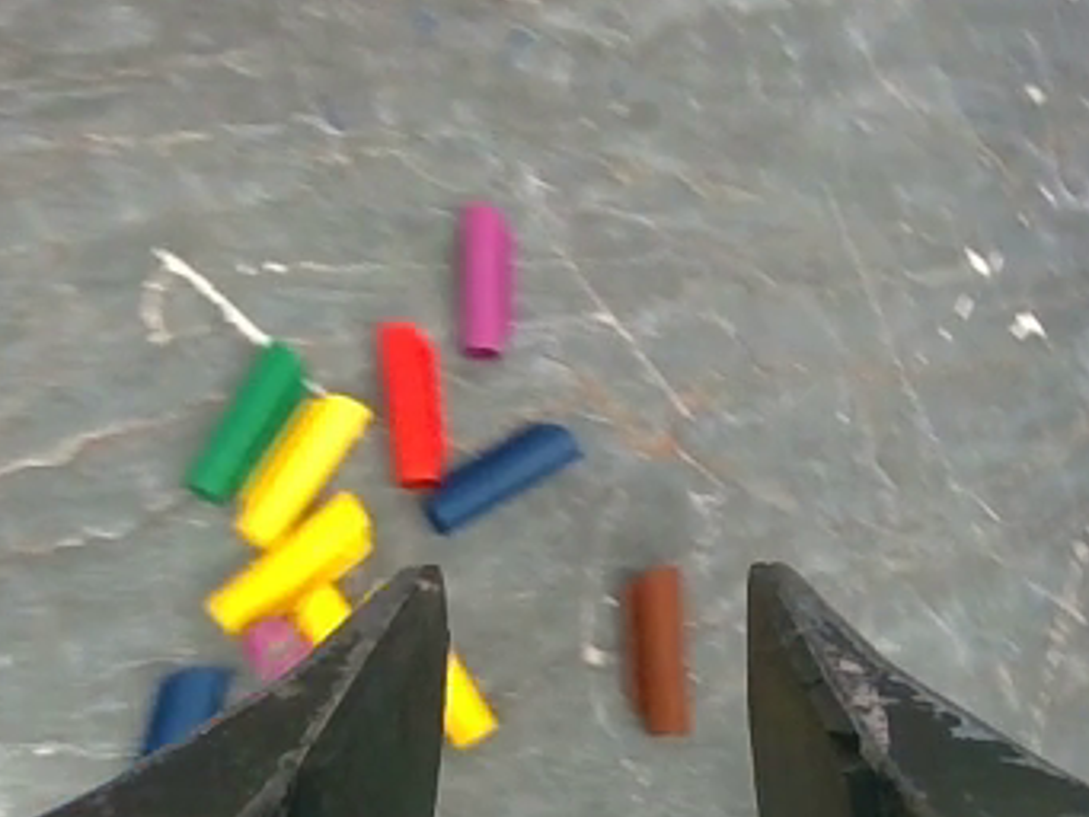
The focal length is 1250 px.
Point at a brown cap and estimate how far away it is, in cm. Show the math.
Location: (659, 649)
Endpoints: (648, 566), (663, 735)
Size in the image = √((663 - 648)² + (735 - 566)²) = 170 px
Actual size ≈ 4.2 cm
Distance = focal length · actual size / size in the image = 1250 · 4.2 / 170 = 30.9 cm
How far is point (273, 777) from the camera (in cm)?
8.5
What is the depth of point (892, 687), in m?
0.10
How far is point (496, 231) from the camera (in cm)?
33.2
